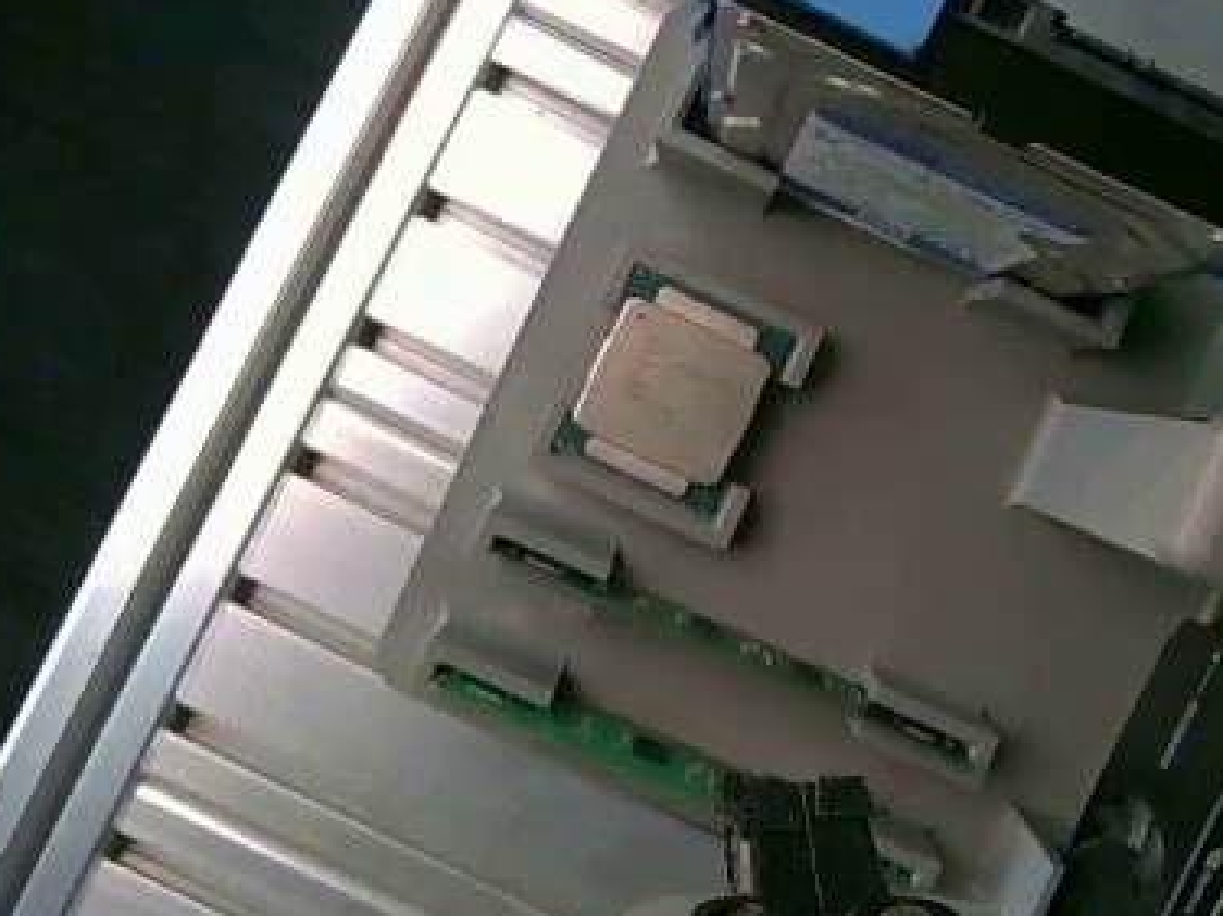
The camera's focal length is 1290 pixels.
Depth of the grey parts tray seen at <927, 637> from the viewer (cm)? Use a full sentence.
=> Judging by eye, the grey parts tray seen at <927, 637> is 35 cm from the camera.
Width across the processor chip seen at <666, 399>, please. Use cm. Use a full sentence.
=> The processor chip seen at <666, 399> is approximately 4 cm in width.
